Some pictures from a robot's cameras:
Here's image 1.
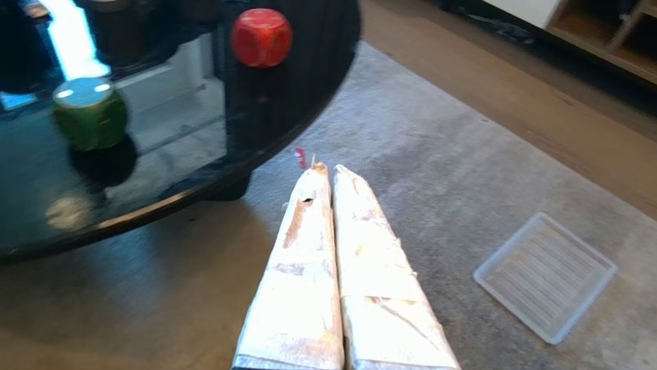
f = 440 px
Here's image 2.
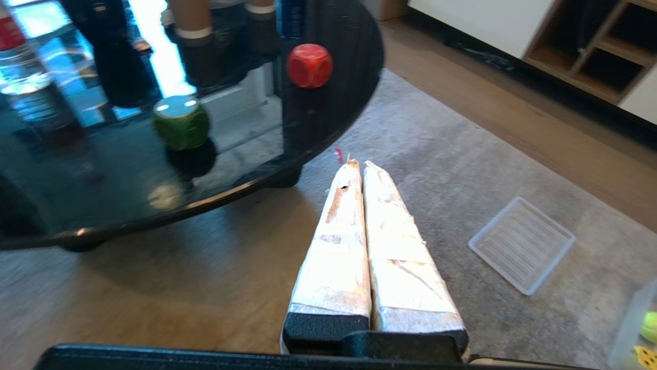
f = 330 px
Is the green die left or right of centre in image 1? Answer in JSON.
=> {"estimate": "left"}
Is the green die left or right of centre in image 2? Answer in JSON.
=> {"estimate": "left"}
